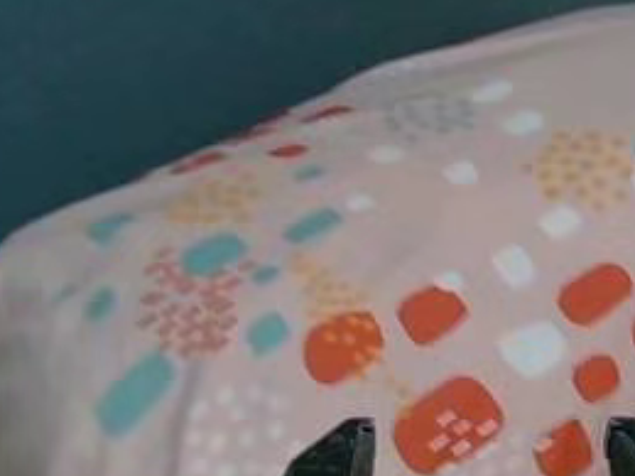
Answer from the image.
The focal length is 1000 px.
Could you check if point (371, 357) is closer to the camera than 60 centimeters? True or false?
true
i need the depth for point (422, 84)
Answer in centimetres.
56.2
Determine whether point (288, 172) is positioned farther from the camera than point (508, 408). True or false?
true
Depth comparison between point (64, 99) and point (263, 271): which is farther?
point (64, 99)
How long would a straight line from point (371, 357) to point (64, 99) be? Answer in centimetres.
31.6
For this image, is point (334, 204) less than 95 centimeters away from the camera? True or false?
true
